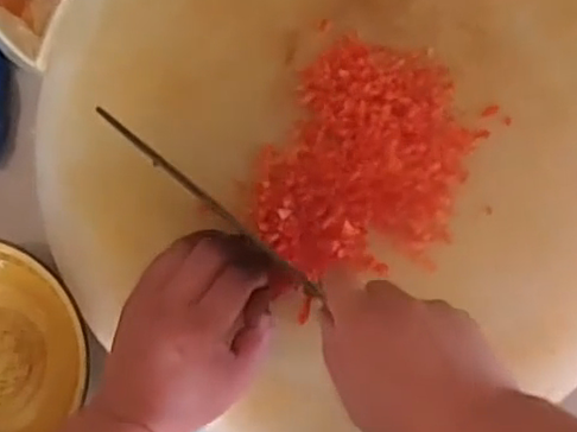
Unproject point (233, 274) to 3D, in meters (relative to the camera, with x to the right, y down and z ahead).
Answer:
(-0.036, 0.038, 0.498)

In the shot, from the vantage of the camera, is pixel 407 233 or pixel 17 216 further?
pixel 17 216

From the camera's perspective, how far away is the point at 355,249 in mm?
546

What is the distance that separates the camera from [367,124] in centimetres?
54.3

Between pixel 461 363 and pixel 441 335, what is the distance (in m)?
0.02

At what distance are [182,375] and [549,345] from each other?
25.9 cm

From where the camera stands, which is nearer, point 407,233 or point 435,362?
point 435,362

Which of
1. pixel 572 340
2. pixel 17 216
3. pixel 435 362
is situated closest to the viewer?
pixel 435 362

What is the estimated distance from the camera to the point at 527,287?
1.786 feet

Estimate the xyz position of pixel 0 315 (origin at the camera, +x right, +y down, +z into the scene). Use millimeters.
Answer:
(-231, 79, 609)

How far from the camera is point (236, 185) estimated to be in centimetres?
55.1

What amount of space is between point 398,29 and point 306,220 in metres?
0.16

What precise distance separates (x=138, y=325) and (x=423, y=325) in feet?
0.65

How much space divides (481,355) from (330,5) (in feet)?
0.95

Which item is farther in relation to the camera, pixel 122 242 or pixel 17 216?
pixel 17 216

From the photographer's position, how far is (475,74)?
21.95 inches

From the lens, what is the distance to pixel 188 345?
0.48 meters

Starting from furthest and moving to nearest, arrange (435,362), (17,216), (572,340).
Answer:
1. (17,216)
2. (572,340)
3. (435,362)

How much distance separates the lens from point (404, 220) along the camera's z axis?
55.0cm

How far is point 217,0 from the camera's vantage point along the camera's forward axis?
553 mm

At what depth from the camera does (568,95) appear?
0.55 metres

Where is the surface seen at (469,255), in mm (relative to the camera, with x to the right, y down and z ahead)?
(131, 29, 549)

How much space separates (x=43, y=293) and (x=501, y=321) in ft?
1.12
